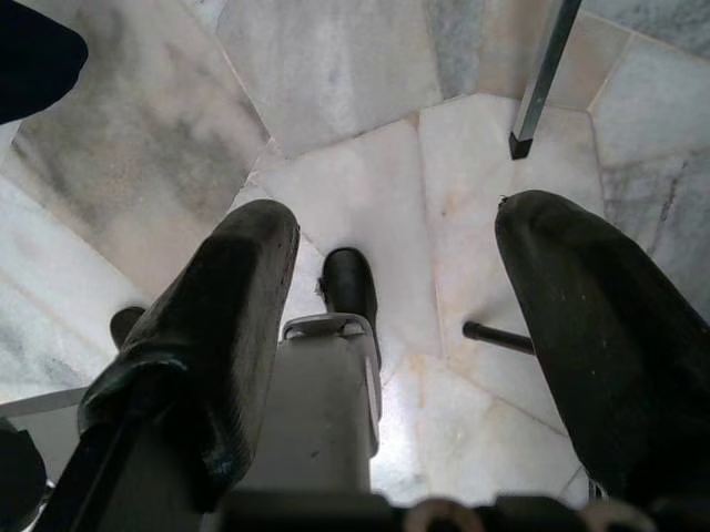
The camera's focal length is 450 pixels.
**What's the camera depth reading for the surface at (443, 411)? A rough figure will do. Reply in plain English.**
The estimated depth of the surface at (443, 411) from the camera is 66 centimeters.

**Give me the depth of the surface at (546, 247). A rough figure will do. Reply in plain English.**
Seen from the camera, the surface at (546, 247) lies at a depth of 8 centimeters.

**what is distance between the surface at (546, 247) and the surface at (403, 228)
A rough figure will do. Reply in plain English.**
The Euclidean distance from the surface at (546, 247) to the surface at (403, 228) measures 56 centimeters.

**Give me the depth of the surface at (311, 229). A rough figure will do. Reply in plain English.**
The camera sees the surface at (311, 229) at a depth of 63 centimeters.

